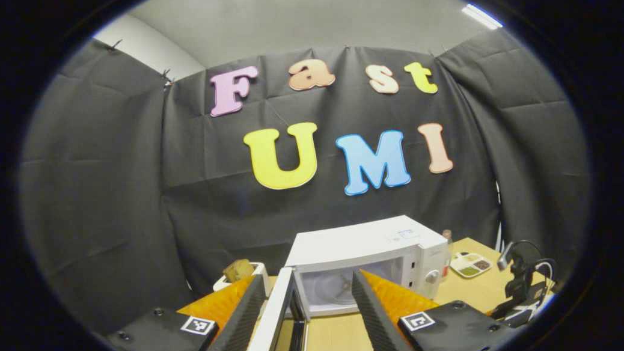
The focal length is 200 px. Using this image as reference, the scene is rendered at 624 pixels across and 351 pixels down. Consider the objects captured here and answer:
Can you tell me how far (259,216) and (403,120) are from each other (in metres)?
0.939

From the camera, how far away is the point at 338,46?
991mm

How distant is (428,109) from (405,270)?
3.373 feet

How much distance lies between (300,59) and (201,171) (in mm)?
931

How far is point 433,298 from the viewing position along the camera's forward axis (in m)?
0.406

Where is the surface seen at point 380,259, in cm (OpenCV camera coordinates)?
(17.7, 23.9, 42.3)

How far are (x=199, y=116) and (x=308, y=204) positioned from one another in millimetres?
805

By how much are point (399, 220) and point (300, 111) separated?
2.403ft

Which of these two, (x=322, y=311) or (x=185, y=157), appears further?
(x=185, y=157)

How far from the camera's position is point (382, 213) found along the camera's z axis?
0.873 m

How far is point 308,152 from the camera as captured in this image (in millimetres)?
896

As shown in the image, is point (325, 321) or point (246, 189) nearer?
point (325, 321)

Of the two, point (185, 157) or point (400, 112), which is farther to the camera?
point (400, 112)

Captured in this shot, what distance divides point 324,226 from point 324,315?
0.457 meters

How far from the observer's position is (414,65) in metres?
1.007

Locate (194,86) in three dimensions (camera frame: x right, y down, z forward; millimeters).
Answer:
(-712, -645, 910)

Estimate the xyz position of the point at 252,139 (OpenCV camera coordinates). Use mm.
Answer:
(-284, -200, 885)

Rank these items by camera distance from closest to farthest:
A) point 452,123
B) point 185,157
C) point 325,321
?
point 325,321 → point 185,157 → point 452,123

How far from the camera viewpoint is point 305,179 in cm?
87.6

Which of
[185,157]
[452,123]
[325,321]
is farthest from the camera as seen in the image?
[452,123]

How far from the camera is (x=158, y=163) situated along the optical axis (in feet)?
2.451

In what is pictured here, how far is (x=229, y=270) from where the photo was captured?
0.521 metres

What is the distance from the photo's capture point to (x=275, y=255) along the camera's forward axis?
2.661 feet
